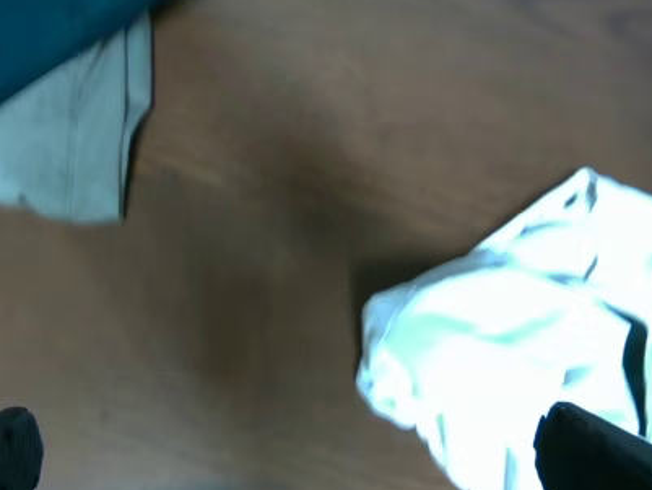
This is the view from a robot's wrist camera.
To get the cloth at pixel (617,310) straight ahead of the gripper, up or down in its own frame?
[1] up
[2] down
2
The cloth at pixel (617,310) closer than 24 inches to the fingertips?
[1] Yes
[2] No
1
